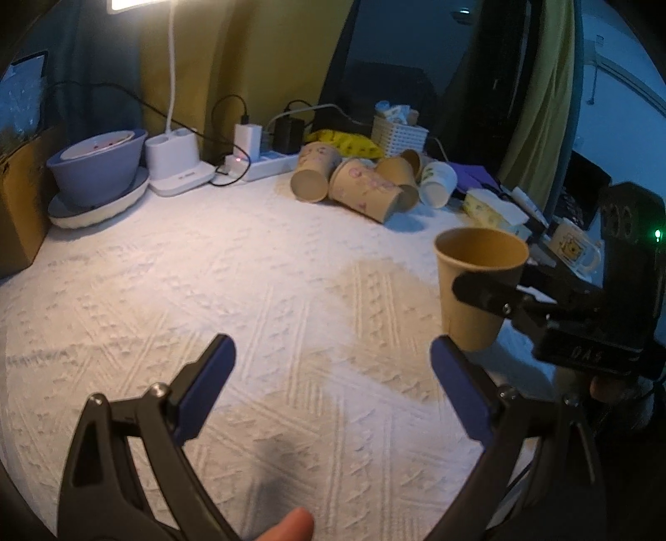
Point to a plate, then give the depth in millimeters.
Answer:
(123,208), 236 millimeters

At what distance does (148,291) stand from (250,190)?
21.9cm

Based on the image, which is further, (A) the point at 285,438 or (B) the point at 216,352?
(A) the point at 285,438

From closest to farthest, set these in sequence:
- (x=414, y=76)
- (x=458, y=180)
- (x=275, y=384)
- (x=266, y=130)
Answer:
(x=275, y=384), (x=266, y=130), (x=458, y=180), (x=414, y=76)

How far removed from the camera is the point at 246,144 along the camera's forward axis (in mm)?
355

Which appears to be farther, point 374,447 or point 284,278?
point 284,278

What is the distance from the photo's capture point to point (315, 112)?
467 millimetres

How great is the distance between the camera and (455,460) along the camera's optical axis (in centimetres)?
11.8

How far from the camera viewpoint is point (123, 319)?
5.83 inches

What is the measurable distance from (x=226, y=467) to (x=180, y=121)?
433 mm

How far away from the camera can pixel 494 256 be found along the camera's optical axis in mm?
187

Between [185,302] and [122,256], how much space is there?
10.4cm

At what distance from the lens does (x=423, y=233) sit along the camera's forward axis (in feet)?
1.12

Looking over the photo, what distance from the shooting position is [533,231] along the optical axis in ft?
1.44

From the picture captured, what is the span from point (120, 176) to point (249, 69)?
0.26 m

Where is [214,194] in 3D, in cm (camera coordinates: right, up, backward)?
(-16.1, 10.5, -32.0)

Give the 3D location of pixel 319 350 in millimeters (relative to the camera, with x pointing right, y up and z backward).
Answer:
(-7, -57, -174)

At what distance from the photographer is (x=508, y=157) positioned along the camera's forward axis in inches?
33.53
